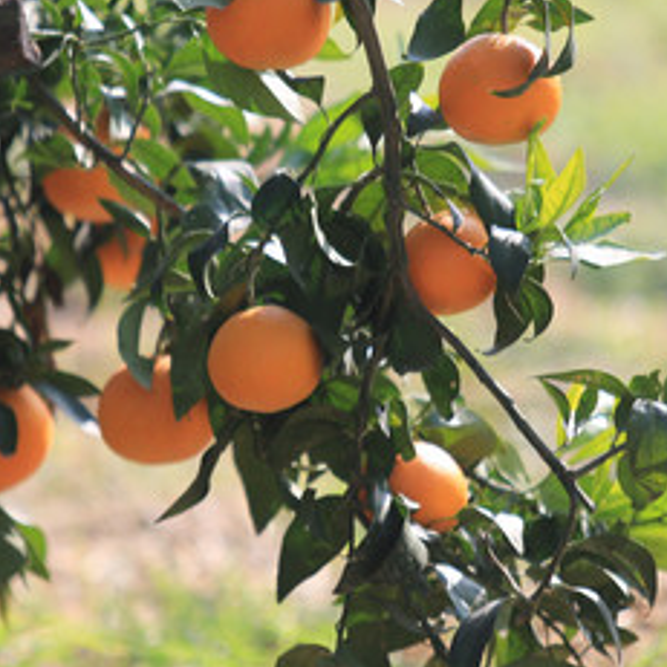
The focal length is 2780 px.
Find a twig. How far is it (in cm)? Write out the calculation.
Location: (108, 157)
Endpoints: (38, 93), (177, 215)
Span in the image = √((177 - 38)² + (215 - 93)²) = 185 px
True span ≈ 11.6 cm
Depth = focal length · true span / span in the image = 2780 · 11.6 / 185 = 174.3 cm
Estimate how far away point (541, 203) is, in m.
1.637
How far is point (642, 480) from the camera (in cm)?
159.3
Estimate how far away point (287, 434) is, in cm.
165.7
